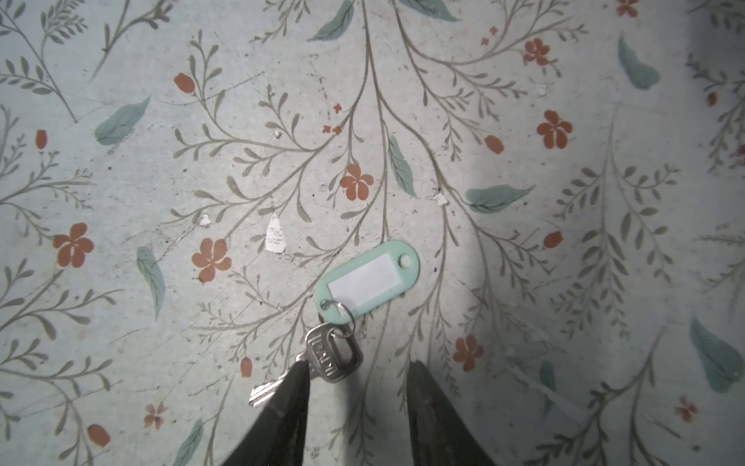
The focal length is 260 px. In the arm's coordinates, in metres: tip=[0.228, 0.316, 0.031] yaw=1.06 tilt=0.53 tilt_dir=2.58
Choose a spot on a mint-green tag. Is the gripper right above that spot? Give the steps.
Mint-green tag: at (369, 280)
Spot straight below the gripper: (354, 349)
Gap right in the picture ≈ 0.007 m
Gap up in the picture ≈ 0.029 m
Picture right, in the arm's axes = (cos(yaw), sin(yaw)) = (cos(1.06), sin(1.06)) = (0.489, 0.872)
Picture up, in the arm's axes = (-sin(yaw), cos(yaw)) = (-0.872, 0.489)
Move = gap right × picture right + gap up × picture up = 0.007 × (0.489, 0.872) + 0.029 × (-0.872, 0.489) = (-0.022, 0.020) m
Target = tip + move = (0.228, 0.316) + (-0.022, 0.020) = (0.206, 0.336) m
Distance to move = √((-0.022)² + 0.020²) = 0.030 m
Lined up (within 0.02 m)? 0.030 ≥ 0.02, so no
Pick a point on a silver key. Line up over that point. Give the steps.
Silver key: at (330, 357)
Spot straight below the gripper: (354, 349)
Gap right in the picture ≈ -0.011 m
Gap up in the picture ≈ -0.004 m
Picture right, in the arm's axes = (cos(yaw), sin(yaw)) = (cos(1.06), sin(1.06)) = (0.489, 0.872)
Picture up, in the arm's axes = (-sin(yaw), cos(yaw)) = (-0.872, 0.489)
Move = gap right × picture right + gap up × picture up = -0.011 × (0.489, 0.872) + (-0.004) × (-0.872, 0.489) = (-0.002, -0.012) m
Target = tip + move = (0.228, 0.316) + (-0.002, -0.012) = (0.226, 0.304) m
Distance to move = √((-0.002)² + (-0.012)²) = 0.012 m
Lined up before the move (within 0.02 m)? 0.012 < 0.02, so yes
